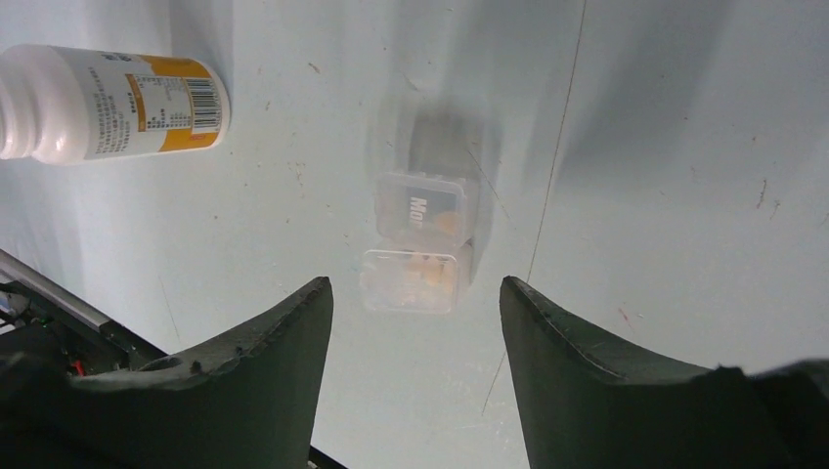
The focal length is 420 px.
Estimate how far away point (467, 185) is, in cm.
18.2
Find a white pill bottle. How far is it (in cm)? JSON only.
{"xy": [96, 105], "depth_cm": 17.5}
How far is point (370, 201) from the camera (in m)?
0.208
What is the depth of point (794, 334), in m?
0.142
